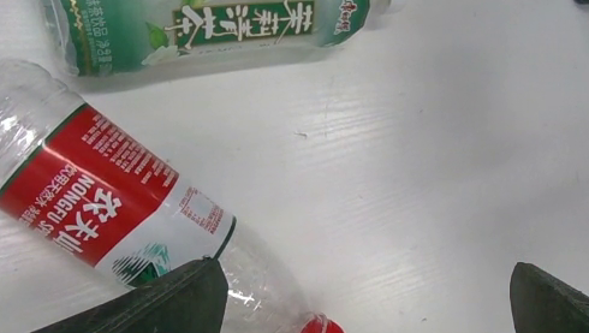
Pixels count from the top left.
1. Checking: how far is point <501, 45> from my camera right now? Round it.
0.47m.
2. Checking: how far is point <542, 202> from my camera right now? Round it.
0.46m.
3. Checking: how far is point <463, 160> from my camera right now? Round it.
0.43m.
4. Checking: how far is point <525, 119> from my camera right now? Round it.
0.47m.
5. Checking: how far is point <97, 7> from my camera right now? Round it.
0.26m.
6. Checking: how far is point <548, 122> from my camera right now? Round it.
0.48m.
